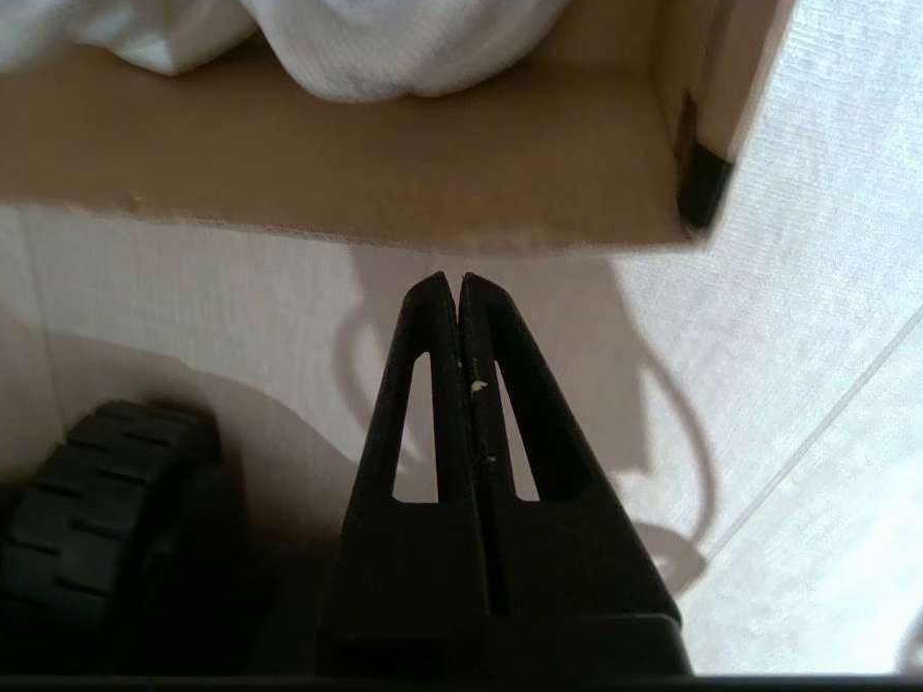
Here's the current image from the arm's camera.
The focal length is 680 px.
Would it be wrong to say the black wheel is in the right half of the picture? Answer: Yes.
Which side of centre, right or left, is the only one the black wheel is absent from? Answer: Right.
